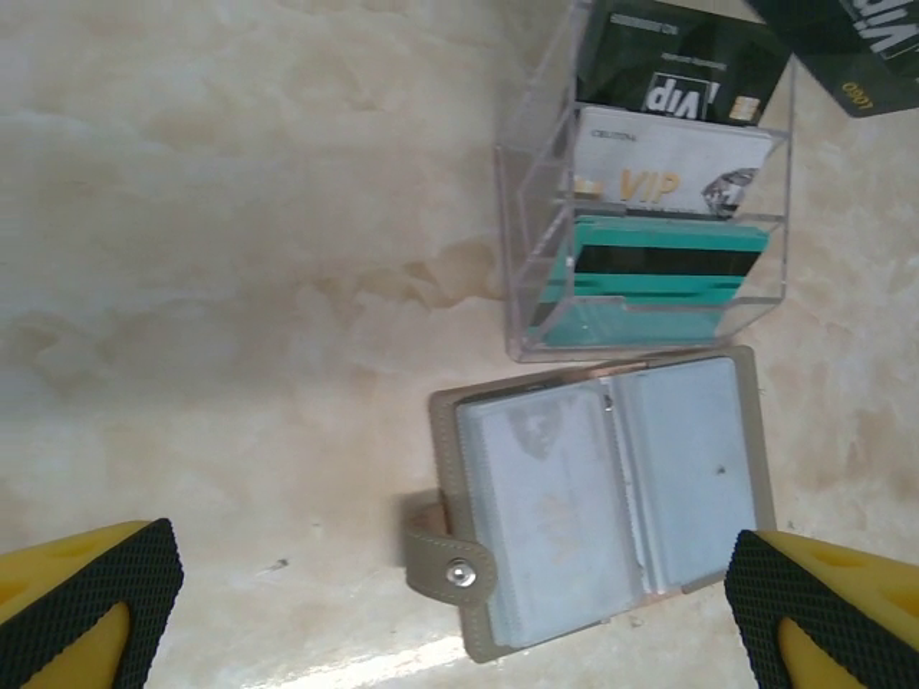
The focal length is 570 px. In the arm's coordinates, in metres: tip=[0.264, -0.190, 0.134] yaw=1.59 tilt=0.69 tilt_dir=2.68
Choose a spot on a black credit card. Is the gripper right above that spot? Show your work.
Black credit card: at (675, 73)
Spot straight below the gripper: (333, 486)
Gap right in the picture ≈ 0.109 m
Gap up in the picture ≈ 0.152 m
Picture right, in the arm's axes = (cos(yaw), sin(yaw)) = (cos(1.59), sin(1.59)) = (-0.019, 1.000)
Picture up, in the arm's axes = (-sin(yaw), cos(yaw)) = (-1.000, -0.019)
Move = gap right · picture right + gap up · picture up = 0.109 · (-0.019, 1.000) + 0.152 · (-1.000, -0.019) = (-0.154, 0.106) m
Goal = tip + move = (0.264, -0.190) + (-0.154, 0.106) = (0.110, -0.084) m
Distance to move = √((-0.154)² + 0.106²) = 0.187 m
Lined up (within 0.02 m)? 0.187 ≥ 0.02, so no
